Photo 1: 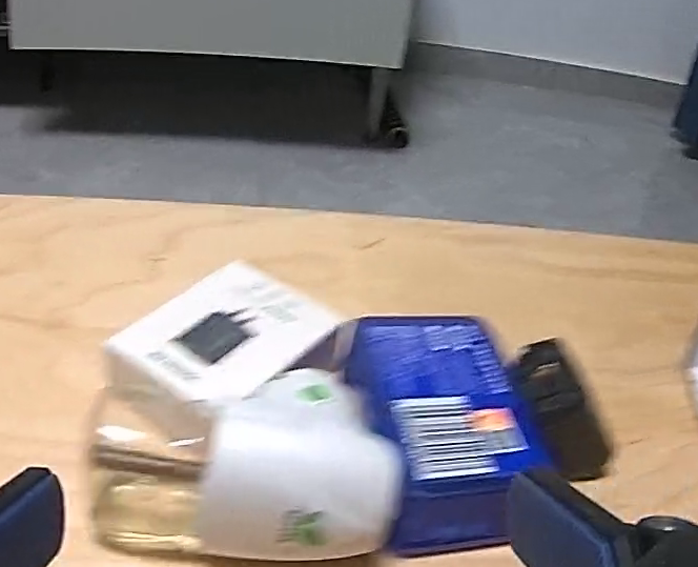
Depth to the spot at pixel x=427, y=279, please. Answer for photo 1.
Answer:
around 35.9 cm
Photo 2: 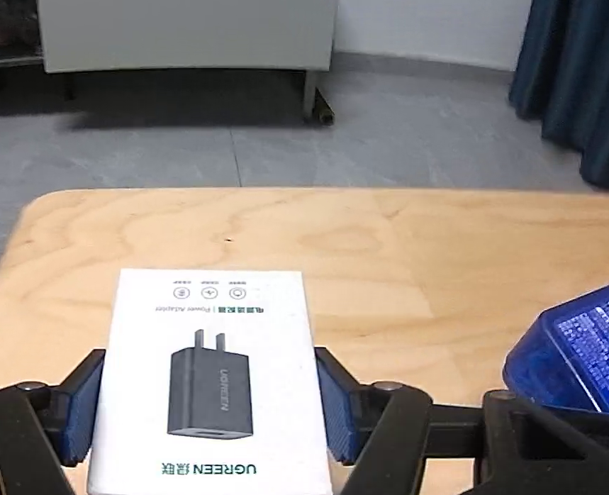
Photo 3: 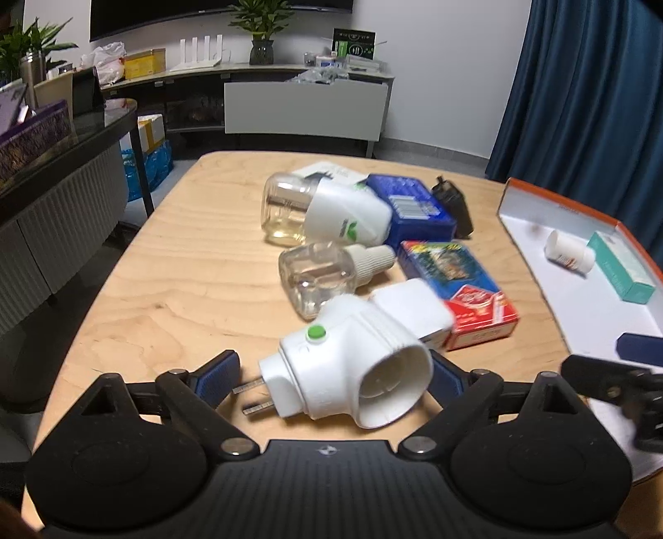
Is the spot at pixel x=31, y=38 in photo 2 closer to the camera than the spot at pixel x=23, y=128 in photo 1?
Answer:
yes
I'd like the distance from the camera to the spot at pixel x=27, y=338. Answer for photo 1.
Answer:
around 28.9 cm
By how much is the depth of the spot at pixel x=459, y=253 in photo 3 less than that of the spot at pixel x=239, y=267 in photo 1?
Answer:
9.0 cm
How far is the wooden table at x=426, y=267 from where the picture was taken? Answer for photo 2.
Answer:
around 28.4 cm
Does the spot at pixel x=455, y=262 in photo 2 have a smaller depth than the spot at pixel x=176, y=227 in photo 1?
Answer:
yes
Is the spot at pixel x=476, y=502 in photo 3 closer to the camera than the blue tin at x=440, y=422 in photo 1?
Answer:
yes
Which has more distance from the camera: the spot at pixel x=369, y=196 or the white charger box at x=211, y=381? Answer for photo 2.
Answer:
the spot at pixel x=369, y=196
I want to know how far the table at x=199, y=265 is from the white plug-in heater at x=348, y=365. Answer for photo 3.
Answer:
around 13.7 cm
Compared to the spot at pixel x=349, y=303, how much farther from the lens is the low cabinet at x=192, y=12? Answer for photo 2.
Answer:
around 62.7 cm
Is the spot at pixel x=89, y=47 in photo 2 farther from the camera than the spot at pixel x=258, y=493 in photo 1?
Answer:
yes
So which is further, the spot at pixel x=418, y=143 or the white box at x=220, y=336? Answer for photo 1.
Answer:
the spot at pixel x=418, y=143
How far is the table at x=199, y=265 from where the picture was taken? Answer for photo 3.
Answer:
around 20.0 cm
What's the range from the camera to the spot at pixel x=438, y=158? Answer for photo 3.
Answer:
around 146.9 cm
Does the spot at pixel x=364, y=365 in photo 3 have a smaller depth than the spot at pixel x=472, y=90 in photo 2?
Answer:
yes
